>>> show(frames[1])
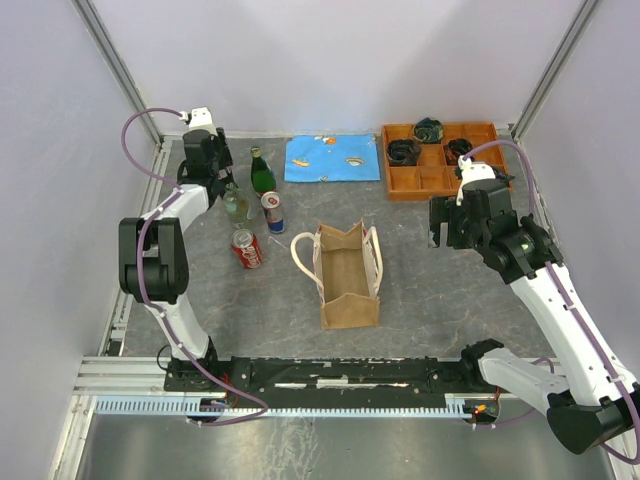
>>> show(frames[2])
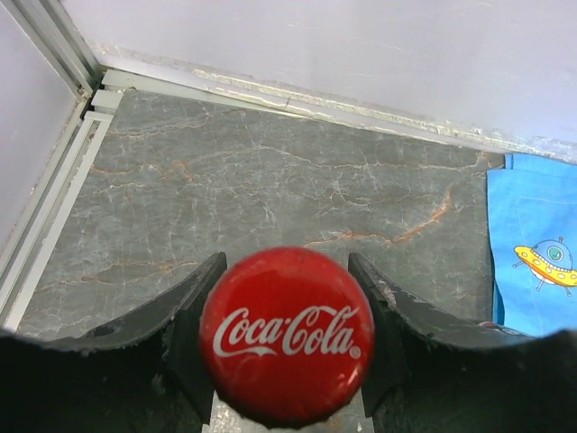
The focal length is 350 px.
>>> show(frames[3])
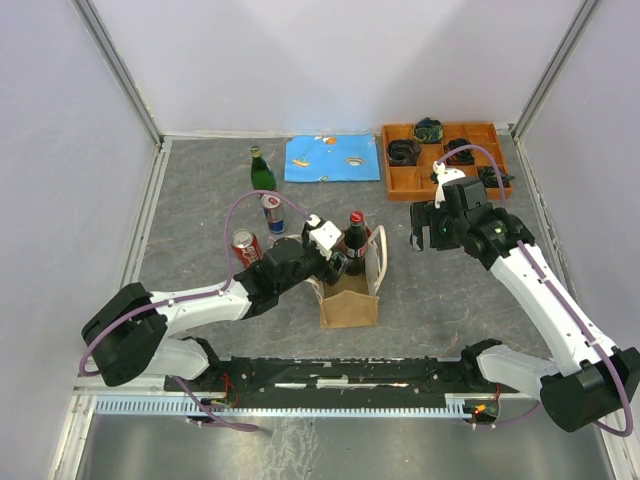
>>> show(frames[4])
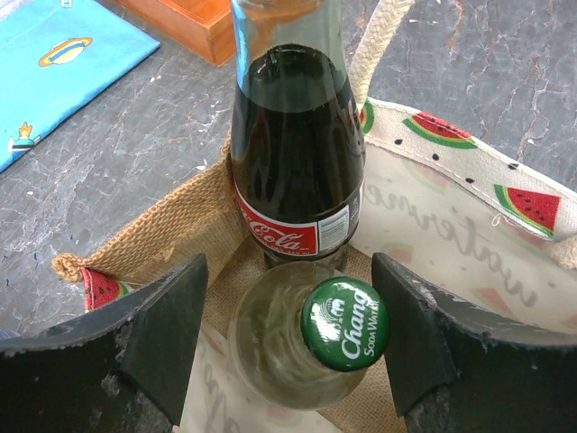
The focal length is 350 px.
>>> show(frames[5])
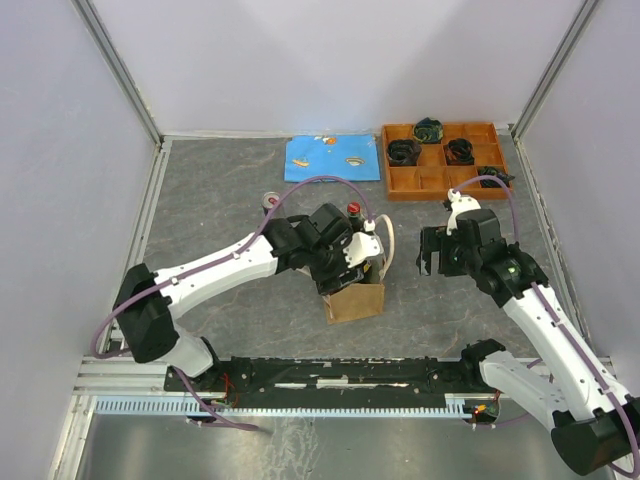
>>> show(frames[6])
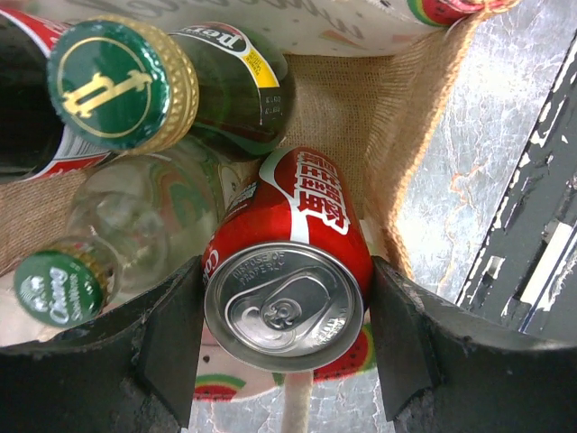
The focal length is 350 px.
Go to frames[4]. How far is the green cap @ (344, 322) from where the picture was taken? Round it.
I'd estimate 4 inches.
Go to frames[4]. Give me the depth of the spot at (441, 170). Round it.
6 inches or so.
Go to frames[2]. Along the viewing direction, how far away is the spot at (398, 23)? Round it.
Looks like 10 inches.
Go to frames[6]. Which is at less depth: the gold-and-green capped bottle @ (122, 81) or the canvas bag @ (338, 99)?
The gold-and-green capped bottle is nearer.
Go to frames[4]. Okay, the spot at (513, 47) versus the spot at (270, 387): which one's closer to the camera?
That would be the spot at (270, 387).
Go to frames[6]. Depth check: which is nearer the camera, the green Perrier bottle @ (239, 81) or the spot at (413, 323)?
I'd say the spot at (413, 323).
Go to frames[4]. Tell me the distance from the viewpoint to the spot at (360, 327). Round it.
The depth is 4 inches.
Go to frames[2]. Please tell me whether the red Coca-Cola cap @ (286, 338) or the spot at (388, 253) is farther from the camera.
The spot at (388, 253) is more distant.
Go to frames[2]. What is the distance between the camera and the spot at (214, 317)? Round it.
About 3 inches.
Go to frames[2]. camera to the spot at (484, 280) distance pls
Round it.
It's about 12 inches away.
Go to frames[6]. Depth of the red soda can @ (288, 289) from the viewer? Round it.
Estimated at 4 inches.
